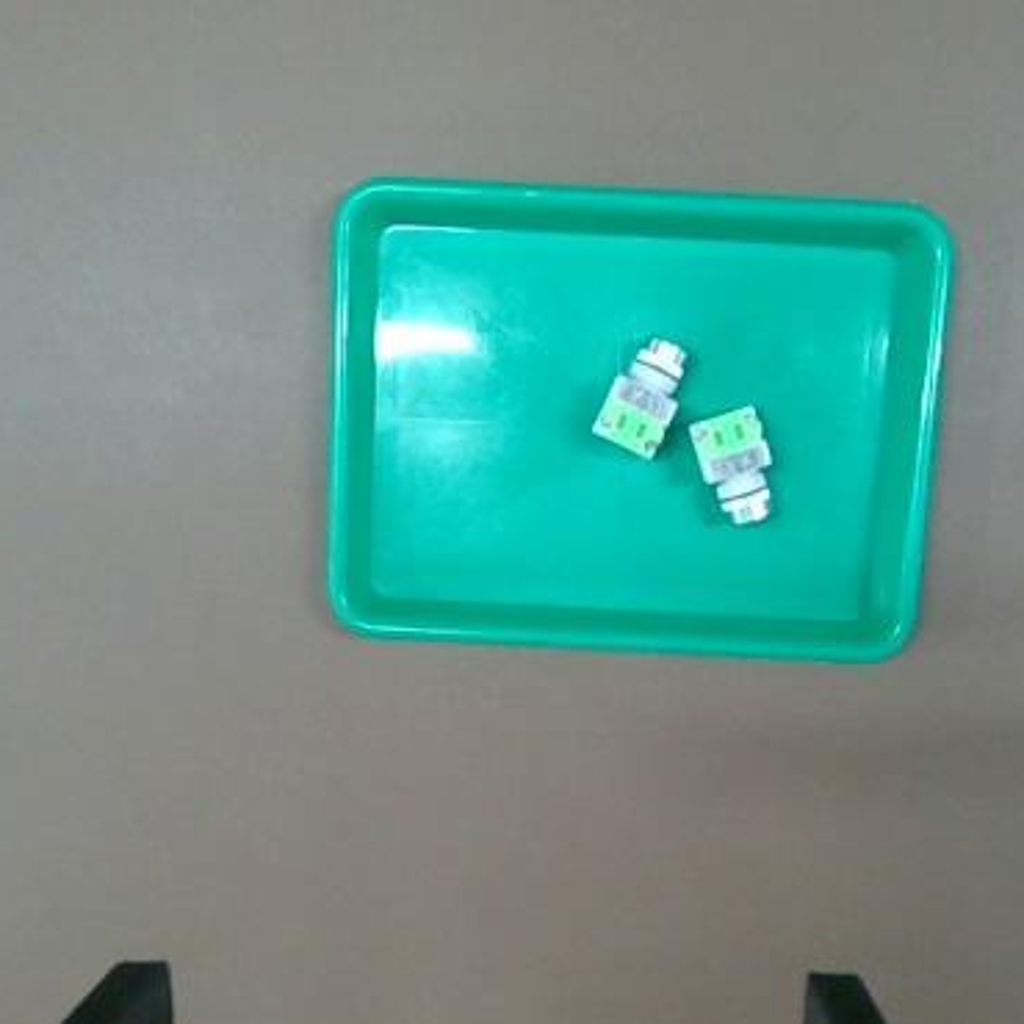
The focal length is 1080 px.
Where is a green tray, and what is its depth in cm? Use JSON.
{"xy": [488, 303], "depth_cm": 60.9}
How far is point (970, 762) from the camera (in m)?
0.654
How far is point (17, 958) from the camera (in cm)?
68.3
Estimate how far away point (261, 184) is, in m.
0.599
